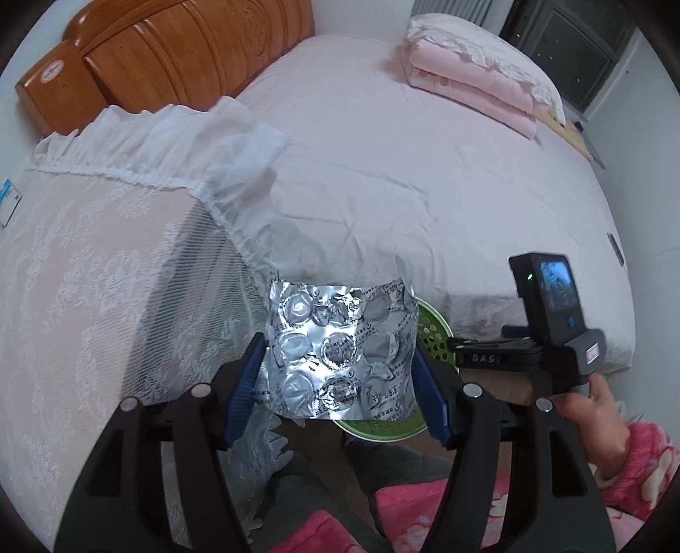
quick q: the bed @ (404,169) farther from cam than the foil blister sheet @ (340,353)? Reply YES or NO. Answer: YES
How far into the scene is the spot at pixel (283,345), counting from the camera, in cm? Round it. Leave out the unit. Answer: 11
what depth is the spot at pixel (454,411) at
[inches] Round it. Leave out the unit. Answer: 3
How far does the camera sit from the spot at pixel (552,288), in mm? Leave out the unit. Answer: 153
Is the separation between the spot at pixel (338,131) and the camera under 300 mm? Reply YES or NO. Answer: NO
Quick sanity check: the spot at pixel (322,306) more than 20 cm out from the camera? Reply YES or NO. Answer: NO
